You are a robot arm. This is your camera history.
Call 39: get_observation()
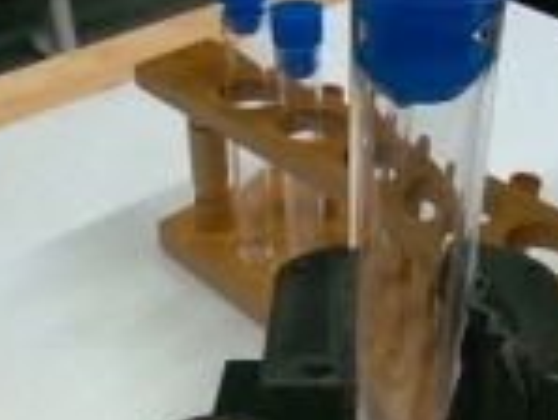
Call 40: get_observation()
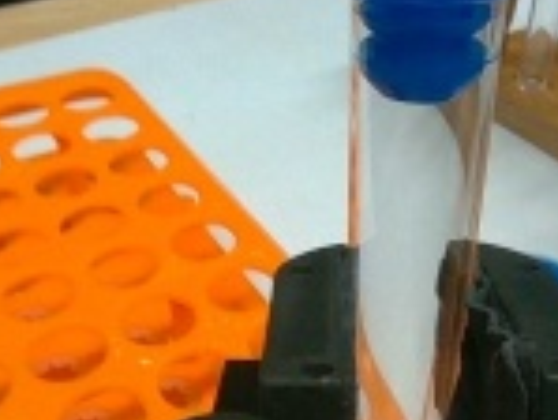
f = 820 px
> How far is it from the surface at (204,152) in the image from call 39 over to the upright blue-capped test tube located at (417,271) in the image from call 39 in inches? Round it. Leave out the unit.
10
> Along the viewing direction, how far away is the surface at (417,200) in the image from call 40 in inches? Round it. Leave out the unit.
3
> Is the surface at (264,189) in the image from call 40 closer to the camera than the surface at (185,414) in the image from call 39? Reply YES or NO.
NO.
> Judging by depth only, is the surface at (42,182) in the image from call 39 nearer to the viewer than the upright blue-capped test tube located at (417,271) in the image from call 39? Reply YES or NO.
NO.
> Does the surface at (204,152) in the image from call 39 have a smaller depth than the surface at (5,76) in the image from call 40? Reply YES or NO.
YES.
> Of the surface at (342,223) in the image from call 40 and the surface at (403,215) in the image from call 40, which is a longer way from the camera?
surface at (342,223) in the image from call 40
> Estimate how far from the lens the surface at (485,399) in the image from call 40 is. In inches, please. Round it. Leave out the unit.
3
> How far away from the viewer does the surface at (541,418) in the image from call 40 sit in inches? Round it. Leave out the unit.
3
